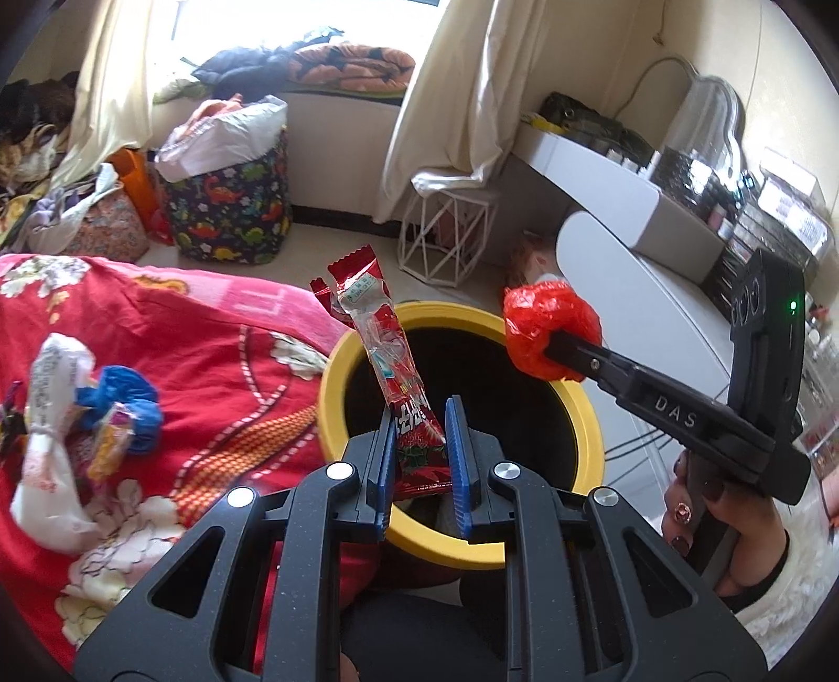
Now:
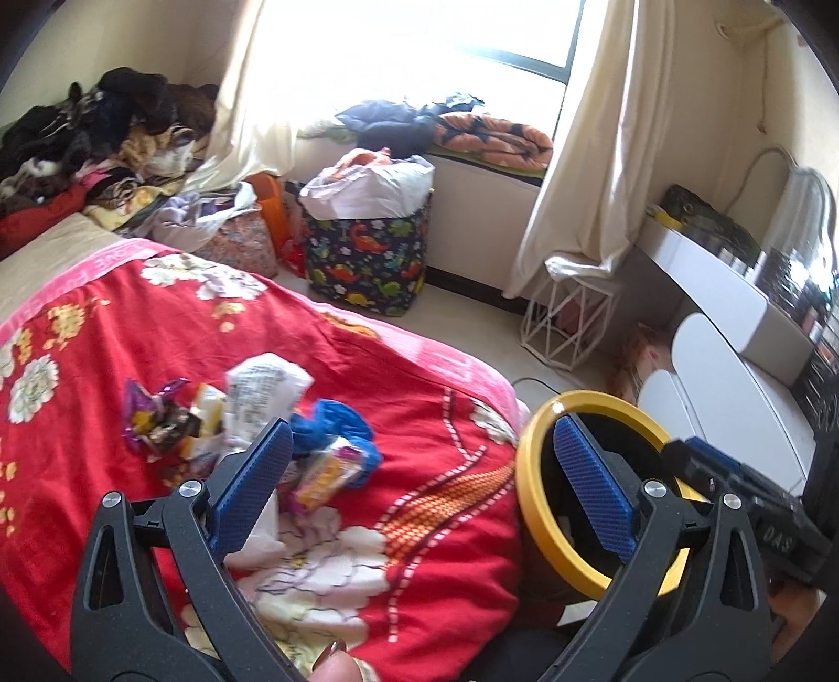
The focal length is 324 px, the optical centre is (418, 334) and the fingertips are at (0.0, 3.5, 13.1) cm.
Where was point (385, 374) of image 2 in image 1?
[183, 325]
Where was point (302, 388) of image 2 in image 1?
[74, 359]
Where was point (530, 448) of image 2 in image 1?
[328, 380]
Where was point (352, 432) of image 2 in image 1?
[136, 394]
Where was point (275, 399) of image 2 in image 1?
[55, 378]
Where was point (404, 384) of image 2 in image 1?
[201, 332]
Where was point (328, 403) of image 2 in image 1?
[112, 369]
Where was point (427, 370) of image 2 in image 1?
[224, 312]
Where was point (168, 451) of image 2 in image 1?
[8, 453]
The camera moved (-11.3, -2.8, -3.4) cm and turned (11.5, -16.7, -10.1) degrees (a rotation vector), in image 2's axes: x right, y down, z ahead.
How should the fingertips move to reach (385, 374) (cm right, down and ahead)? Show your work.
Match in image 1: (183, 325)
Lens distortion: too large to triangulate
Depth ≈ 34.0 cm
Right of the camera = (x - centre x) · depth / focal length = (385 - 418) · 34.0 / 324 = -3.5 cm
Down from the camera = (y - centre y) · depth / focal length = (374 - 334) · 34.0 / 324 = 4.2 cm
From the fingertips = (right, down, depth) - fingertips = (-3.5, 4.2, 34.0) - (0.0, 3.5, 13.1) = (-3.5, 0.7, 20.9) cm
Is that point where the fingertips would close? no
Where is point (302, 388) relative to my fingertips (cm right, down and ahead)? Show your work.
Match in image 1: (74, 359)
Lens distortion: too large to triangulate
Depth ≈ 22.1 cm
Right of the camera ≈ -8.4 cm
Down from the camera ≈ 3.9 cm
From the fingertips = (right, down, depth) - fingertips = (-8.4, 3.9, 22.1) - (0.0, 3.5, 13.1) = (-8.4, 0.4, 9.0) cm
Is that point where the fingertips would close? no
